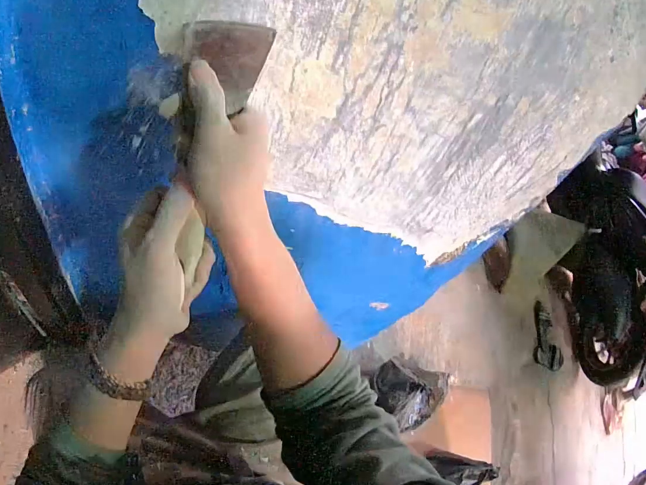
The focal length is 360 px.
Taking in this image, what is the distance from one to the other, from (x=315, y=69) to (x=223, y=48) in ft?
0.249

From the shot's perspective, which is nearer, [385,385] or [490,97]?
[490,97]

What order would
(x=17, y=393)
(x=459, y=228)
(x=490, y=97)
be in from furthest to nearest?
(x=17, y=393), (x=459, y=228), (x=490, y=97)

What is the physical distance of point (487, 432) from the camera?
3.350 ft

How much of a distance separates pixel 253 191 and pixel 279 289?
0.072m

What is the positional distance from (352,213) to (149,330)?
0.254 m

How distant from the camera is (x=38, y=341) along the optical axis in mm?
557

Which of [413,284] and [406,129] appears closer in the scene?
[406,129]

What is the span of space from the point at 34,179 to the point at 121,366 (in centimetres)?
27.7

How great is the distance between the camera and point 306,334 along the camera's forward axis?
28.1 cm

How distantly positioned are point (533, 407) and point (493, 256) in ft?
2.056

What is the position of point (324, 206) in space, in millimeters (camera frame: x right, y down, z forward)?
(2, -40, 397)

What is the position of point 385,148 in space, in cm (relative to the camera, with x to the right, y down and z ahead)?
(6.2, -8.8, 33.3)

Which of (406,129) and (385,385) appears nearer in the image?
(406,129)

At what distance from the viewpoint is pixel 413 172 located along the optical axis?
0.356m

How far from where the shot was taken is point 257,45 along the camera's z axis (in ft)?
0.756

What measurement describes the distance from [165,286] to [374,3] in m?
0.256

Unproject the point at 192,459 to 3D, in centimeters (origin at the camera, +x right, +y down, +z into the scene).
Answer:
(-15.8, 29.2, 39.6)

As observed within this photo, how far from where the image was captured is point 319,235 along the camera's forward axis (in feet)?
1.433

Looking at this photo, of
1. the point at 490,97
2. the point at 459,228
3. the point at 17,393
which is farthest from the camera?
the point at 17,393

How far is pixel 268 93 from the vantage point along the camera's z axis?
0.284 metres

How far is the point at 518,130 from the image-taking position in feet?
1.000

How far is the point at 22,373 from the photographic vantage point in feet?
1.766
